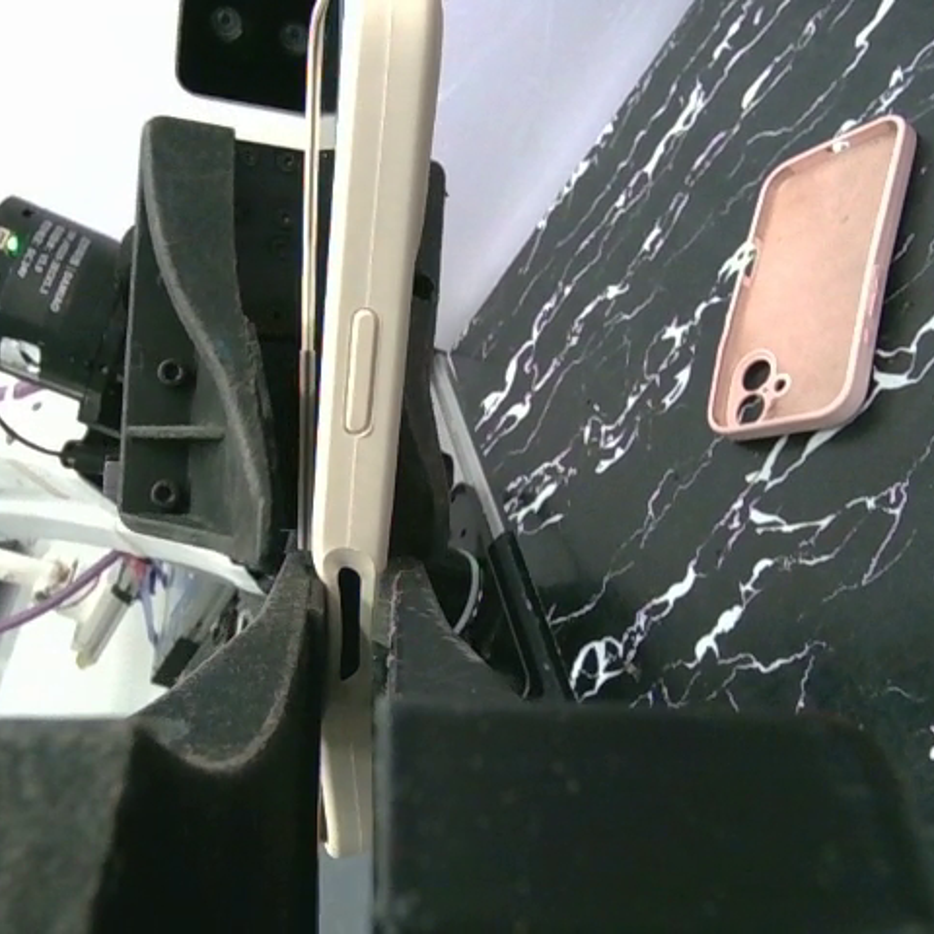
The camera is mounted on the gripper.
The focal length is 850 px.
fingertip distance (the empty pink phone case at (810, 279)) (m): 0.323
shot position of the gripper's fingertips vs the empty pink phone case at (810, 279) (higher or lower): lower
